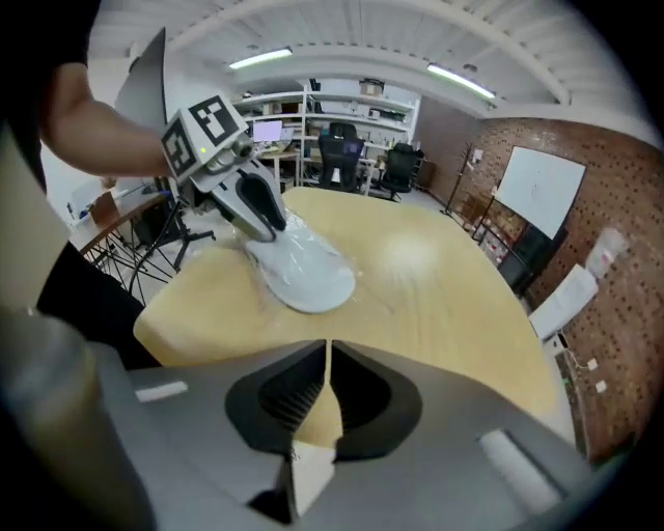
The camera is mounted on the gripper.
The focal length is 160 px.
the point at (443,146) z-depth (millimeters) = 3527
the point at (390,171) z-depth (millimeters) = 2495
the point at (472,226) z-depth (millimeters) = 2343
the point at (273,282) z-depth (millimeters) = 190
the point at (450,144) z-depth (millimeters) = 3181
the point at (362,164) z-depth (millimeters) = 2484
